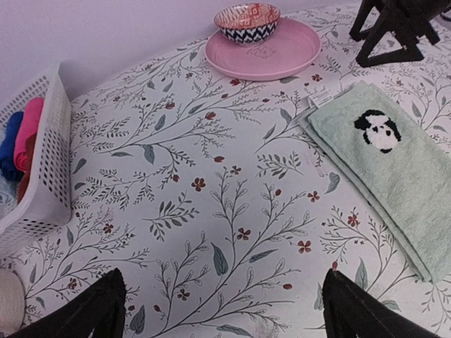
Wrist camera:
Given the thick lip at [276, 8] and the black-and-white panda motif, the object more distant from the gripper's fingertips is the thick lip.
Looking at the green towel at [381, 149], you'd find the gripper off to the left in this shot.
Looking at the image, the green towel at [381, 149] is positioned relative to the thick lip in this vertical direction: down.
